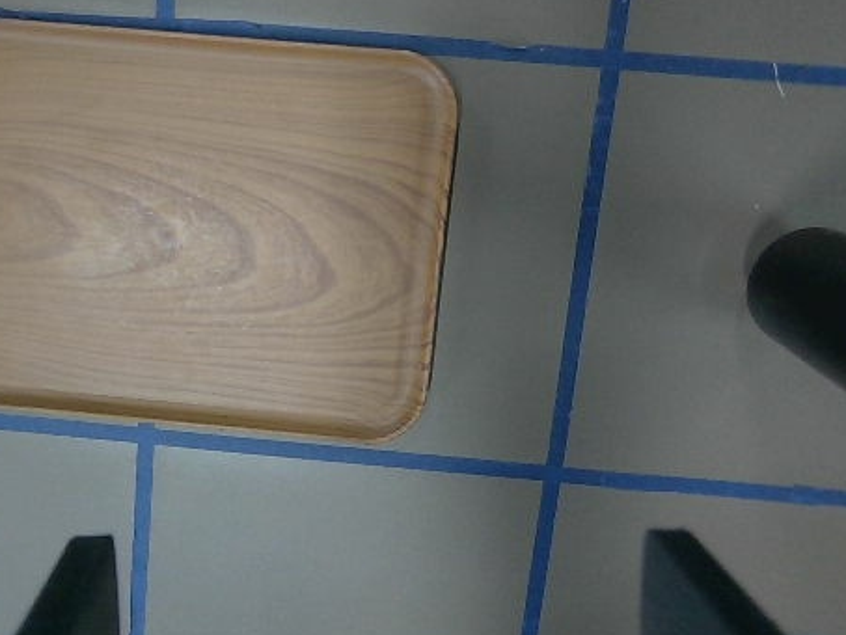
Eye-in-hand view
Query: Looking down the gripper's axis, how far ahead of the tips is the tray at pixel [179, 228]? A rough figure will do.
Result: Roughly 13 inches.
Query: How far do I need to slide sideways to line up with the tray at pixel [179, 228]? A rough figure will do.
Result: 3 inches left.
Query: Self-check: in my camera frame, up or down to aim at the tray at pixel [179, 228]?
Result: Up.
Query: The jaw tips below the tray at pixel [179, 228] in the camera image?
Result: Yes.
